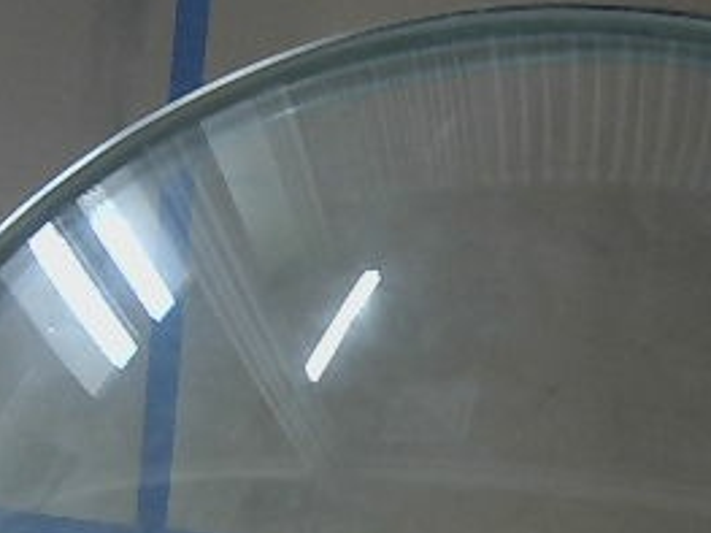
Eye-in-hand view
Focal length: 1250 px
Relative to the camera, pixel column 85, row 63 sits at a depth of 0.397 meters.
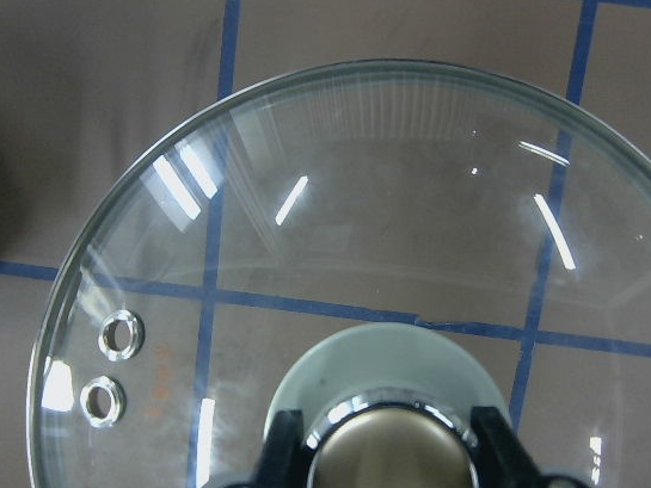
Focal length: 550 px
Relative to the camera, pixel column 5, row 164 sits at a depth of 0.401 meters.
